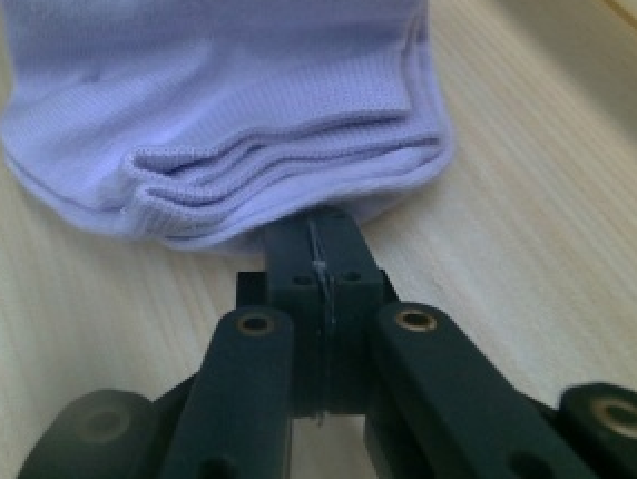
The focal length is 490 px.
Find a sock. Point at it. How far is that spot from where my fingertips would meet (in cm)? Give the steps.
Where the fingertips would meet: at (300, 243), depth ≈ 11.2 cm
Sock: at (226, 103), depth ≈ 9.7 cm
Ahead = object depth - fingertip depth = 9.7 - 11.2 = -1.5 cm
Right of the fingertips ≈ -1.6 cm
Down from the fingertips ≈ -2.9 cm
Distance = √(ahead² + right² + down²) = √((-1.5)² + (-1.6)² + (-2.9)²) = 3.6 cm
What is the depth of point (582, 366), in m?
0.10
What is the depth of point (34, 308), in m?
0.12
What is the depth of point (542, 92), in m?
0.13
